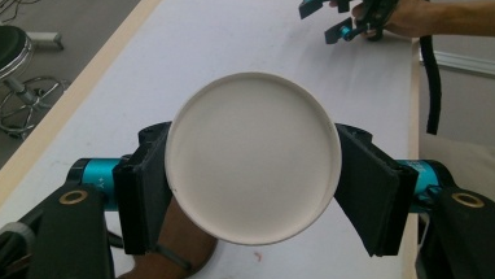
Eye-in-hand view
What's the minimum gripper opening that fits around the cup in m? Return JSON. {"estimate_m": 0.054}
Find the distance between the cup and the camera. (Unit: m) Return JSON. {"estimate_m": 0.089}
